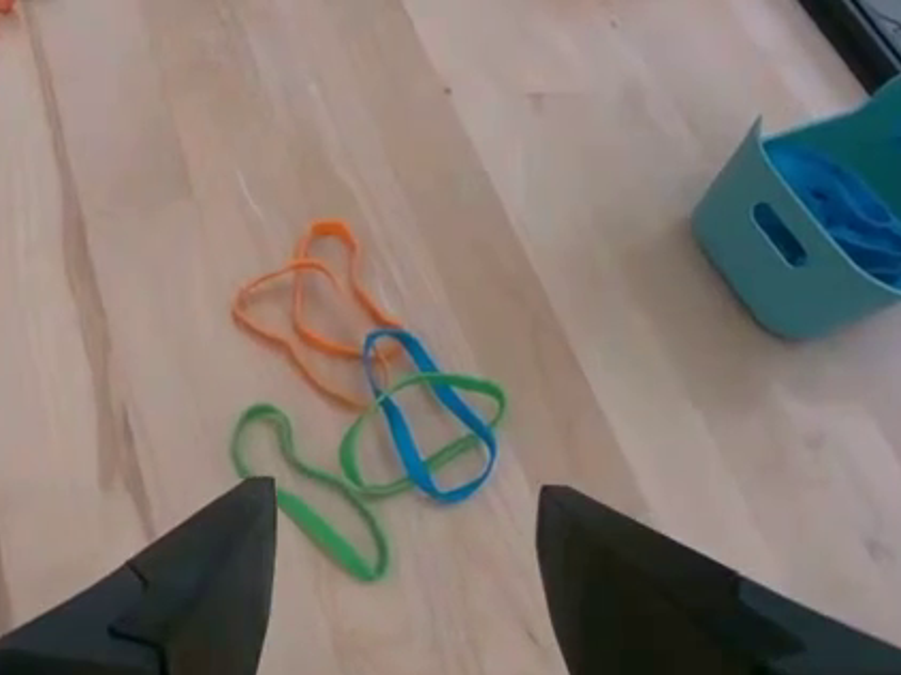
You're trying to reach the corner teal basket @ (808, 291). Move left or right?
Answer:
right
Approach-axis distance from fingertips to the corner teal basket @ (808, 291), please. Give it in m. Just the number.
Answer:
0.200
